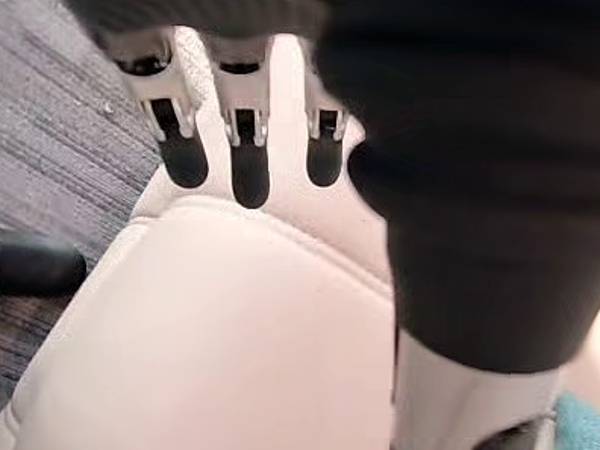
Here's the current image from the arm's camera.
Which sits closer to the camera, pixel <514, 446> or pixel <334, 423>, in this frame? pixel <514, 446>
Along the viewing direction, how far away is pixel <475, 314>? about 5.9 cm
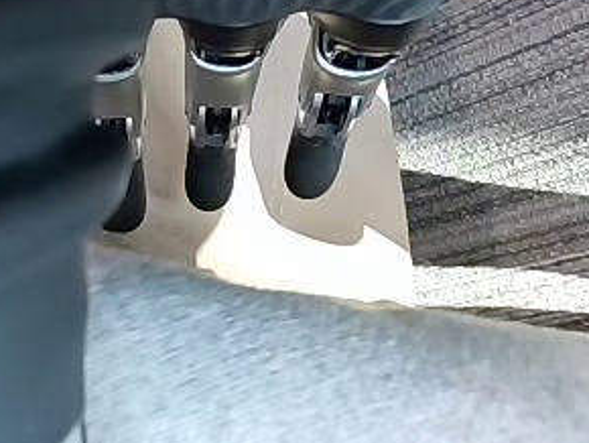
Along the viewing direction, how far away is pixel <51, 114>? about 5.8 cm
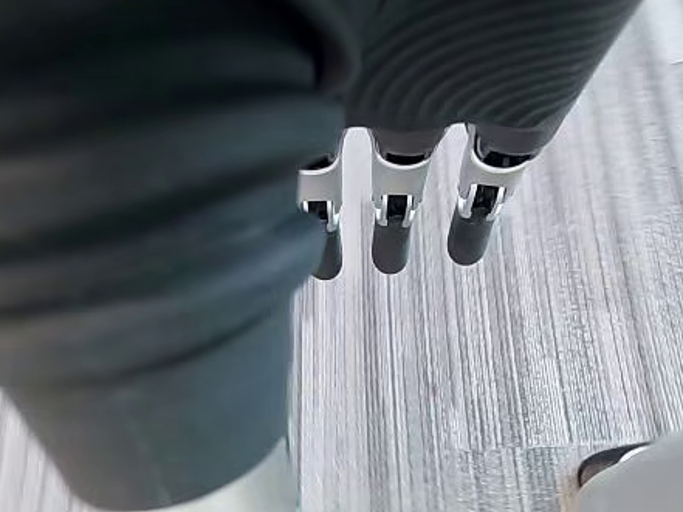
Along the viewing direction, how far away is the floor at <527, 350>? about 52.0 cm
